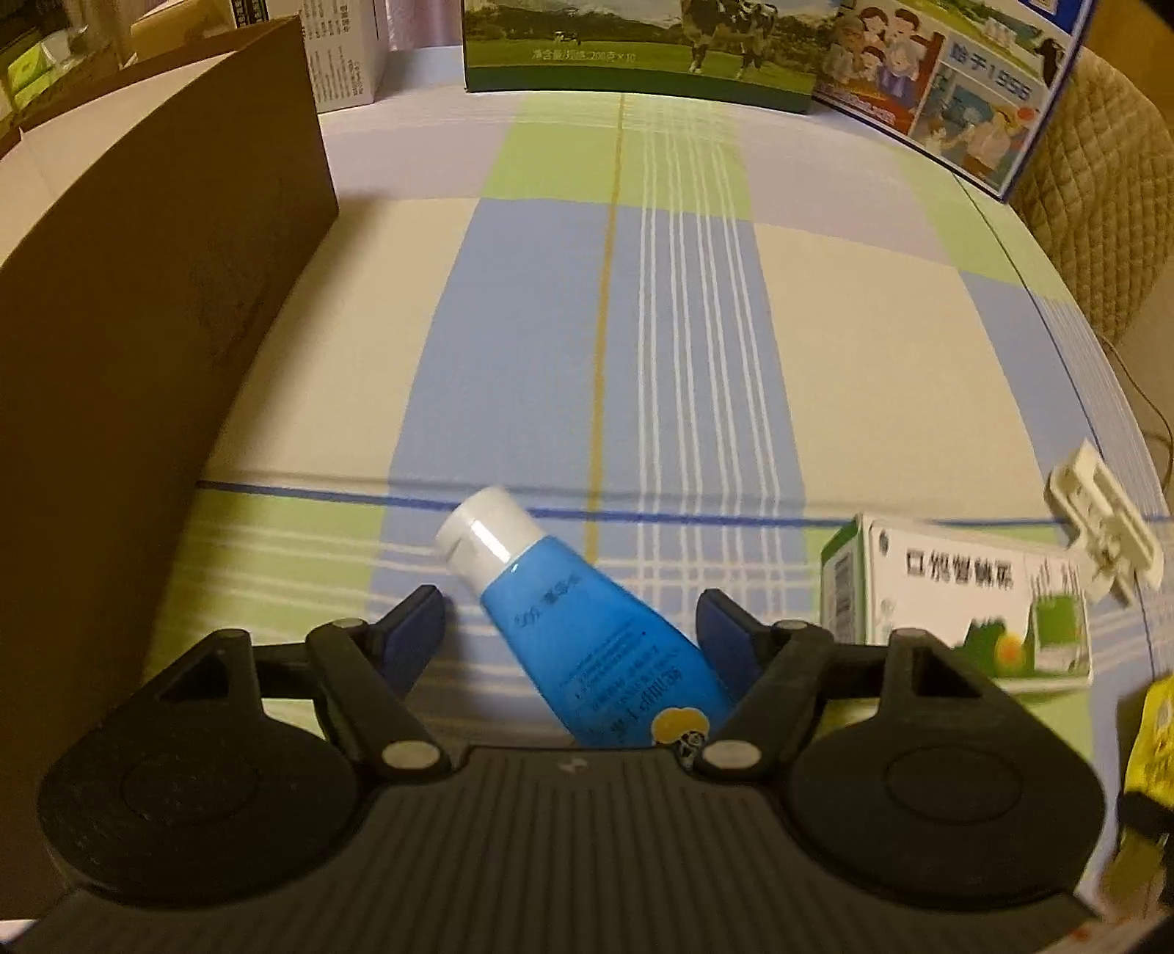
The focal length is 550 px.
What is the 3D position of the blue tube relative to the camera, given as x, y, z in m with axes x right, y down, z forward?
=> (0.004, 0.045, 0.133)
